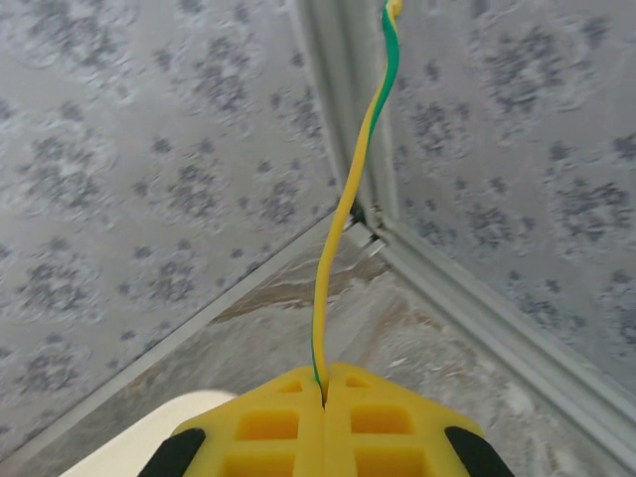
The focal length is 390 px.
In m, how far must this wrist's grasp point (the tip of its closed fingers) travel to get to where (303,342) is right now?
0.22

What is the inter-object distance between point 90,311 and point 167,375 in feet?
0.26

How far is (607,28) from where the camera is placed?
153 millimetres

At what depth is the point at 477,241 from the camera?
32.0cm

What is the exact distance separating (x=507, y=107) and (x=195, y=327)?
0.986ft

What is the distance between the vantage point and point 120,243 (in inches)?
10.95

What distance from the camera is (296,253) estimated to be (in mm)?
380

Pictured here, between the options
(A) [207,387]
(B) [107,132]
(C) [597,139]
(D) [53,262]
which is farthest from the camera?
(A) [207,387]

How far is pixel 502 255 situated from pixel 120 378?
0.34m

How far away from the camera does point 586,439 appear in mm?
243

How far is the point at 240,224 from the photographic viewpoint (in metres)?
0.34

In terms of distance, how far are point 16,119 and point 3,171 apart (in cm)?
3.0

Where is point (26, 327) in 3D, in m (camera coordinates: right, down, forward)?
(-0.205, 0.062, 0.269)

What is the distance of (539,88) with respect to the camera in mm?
192

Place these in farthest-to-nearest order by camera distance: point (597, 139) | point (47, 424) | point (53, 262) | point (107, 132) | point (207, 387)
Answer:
point (47, 424)
point (207, 387)
point (53, 262)
point (107, 132)
point (597, 139)

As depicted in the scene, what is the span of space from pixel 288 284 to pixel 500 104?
0.21 metres

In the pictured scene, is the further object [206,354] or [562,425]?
[206,354]

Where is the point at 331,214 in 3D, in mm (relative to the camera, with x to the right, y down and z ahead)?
(12, -26, 402)

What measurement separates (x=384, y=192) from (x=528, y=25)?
0.21 metres

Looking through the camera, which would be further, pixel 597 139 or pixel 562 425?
pixel 562 425

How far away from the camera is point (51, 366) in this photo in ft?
0.98

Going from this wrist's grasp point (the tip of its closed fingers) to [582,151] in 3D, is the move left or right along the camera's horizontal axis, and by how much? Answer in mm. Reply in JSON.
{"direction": "right", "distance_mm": 132}

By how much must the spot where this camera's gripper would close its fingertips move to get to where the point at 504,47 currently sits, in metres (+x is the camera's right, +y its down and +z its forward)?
(0.092, -0.132, 0.099)

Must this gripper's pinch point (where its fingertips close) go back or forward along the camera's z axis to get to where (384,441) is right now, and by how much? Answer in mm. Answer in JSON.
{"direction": "back", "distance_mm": 34}

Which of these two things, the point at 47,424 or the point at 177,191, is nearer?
the point at 177,191

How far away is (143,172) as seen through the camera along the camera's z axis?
0.26 meters

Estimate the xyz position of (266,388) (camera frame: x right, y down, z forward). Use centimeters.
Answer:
(-1.1, 3.1, 7.9)
